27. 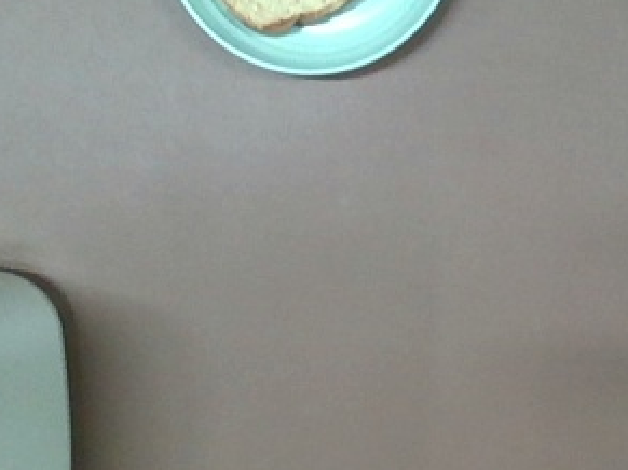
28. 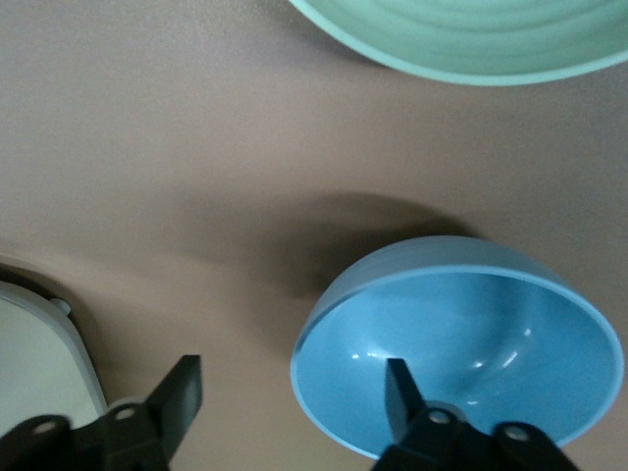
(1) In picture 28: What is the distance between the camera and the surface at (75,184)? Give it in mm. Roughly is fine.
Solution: The camera is 192 millimeters from the surface at (75,184).
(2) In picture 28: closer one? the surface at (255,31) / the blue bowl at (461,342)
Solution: The surface at (255,31) is closer.
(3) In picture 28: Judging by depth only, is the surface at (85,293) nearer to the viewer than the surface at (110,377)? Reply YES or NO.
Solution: YES.
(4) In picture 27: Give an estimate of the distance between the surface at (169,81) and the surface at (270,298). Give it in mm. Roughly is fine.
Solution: Around 166 millimeters.
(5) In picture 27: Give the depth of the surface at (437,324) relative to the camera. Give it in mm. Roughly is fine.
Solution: Roughly 587 millimeters.
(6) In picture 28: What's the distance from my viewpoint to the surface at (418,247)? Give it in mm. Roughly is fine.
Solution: Its depth is about 145 millimeters.
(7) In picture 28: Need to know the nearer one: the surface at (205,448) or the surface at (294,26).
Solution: The surface at (294,26) is closer.
